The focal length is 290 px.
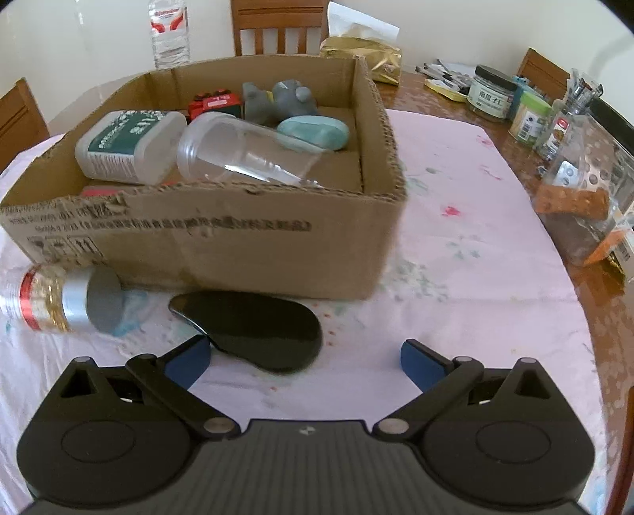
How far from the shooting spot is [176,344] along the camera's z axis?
14.9 centimetres

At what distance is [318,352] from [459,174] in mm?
218

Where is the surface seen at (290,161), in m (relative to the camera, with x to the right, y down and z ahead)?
(-0.008, -0.056, 0.141)

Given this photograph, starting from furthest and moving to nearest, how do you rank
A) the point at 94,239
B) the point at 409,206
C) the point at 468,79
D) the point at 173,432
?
the point at 468,79 > the point at 409,206 > the point at 94,239 > the point at 173,432

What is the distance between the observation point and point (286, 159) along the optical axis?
0.14 m

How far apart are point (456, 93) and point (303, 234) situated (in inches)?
17.16

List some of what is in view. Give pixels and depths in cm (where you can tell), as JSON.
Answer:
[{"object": "teal case", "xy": [313, 133], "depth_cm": 20.7}, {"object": "clear plastic cup", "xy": [245, 155]}, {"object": "cardboard box", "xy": [245, 238], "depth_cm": 12.1}, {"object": "green label", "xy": [130, 147], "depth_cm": 16.5}, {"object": "gold bag", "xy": [362, 54]}, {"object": "red toy", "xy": [214, 103], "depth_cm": 23.5}]

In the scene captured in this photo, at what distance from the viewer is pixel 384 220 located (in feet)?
0.35

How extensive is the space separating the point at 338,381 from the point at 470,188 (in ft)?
0.69

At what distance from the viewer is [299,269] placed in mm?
137

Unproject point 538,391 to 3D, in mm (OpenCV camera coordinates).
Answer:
(69, 36, 62)

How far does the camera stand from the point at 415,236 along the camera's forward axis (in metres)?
0.20

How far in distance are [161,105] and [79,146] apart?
0.15 metres

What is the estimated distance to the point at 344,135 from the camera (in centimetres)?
20.9

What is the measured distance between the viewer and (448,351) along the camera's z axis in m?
0.15

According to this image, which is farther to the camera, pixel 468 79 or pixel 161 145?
pixel 468 79

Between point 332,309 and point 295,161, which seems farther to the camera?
point 332,309

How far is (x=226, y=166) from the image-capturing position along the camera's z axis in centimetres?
15.7
